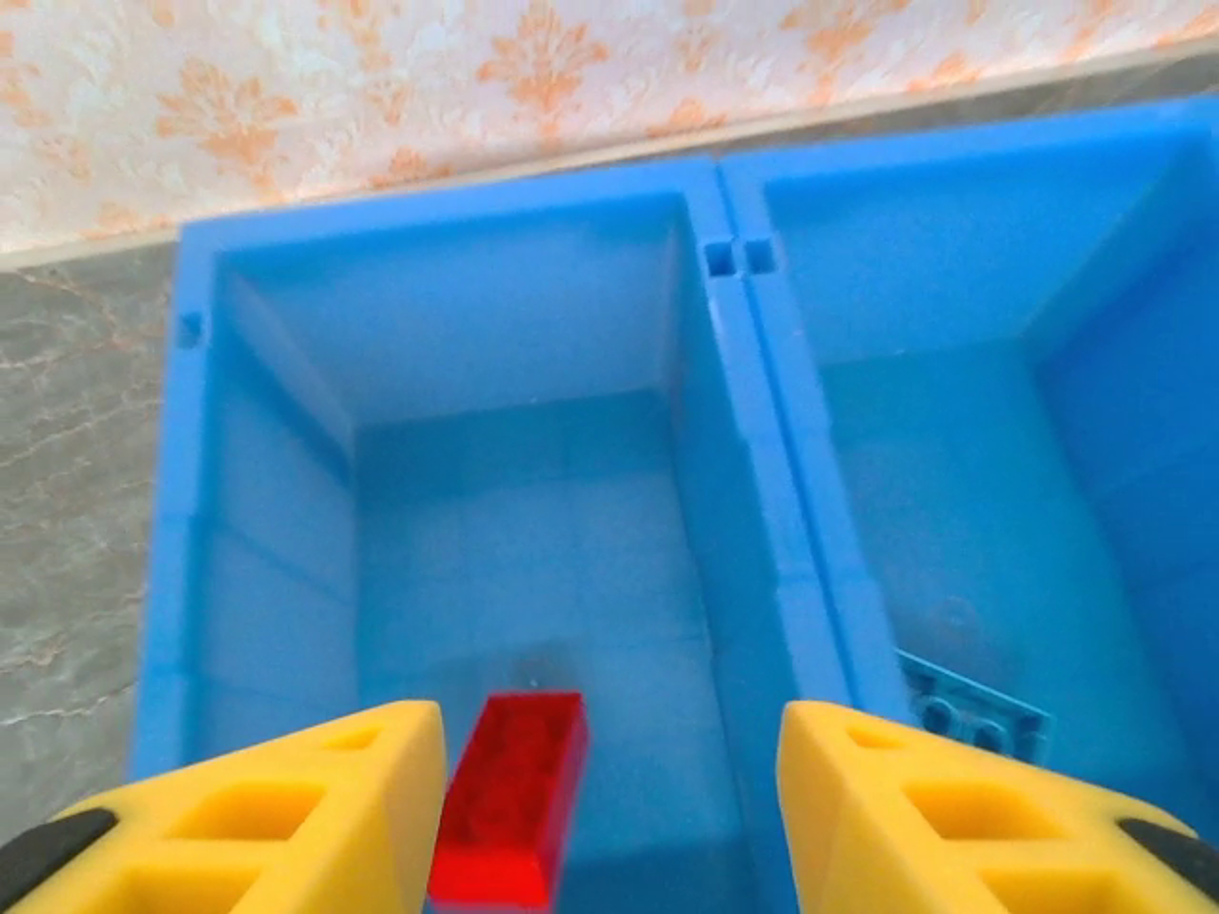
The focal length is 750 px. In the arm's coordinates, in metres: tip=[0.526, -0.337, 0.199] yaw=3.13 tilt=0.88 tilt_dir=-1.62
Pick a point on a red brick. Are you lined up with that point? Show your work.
Red brick: at (507, 796)
Where the gripper would land if it went straight down: (597, 775)
Offset right in the picture: about -0.025 m
Offset up in the picture: about -0.007 m
Picture right, in the arm's axes = (cos(yaw), sin(yaw)) = (cos(3.13), sin(3.13)) = (-1.000, 0.012)
Picture up, in the arm's axes = (-sin(yaw), cos(yaw)) = (-0.012, -1.000)
Move = offset right * picture right + offset up * picture up = -0.025 * (-1.000, 0.012) + (-0.007) * (-0.012, -1.000) = (0.025, 0.007) m
Goal = tip + move = (0.526, -0.337) + (0.025, 0.007) = (0.551, -0.330) m
Distance to move = sqrt(0.025^2 + 0.007^2) = 0.026 m
Lined up (within 0.02 m)? 0.026 >= 0.02, so no
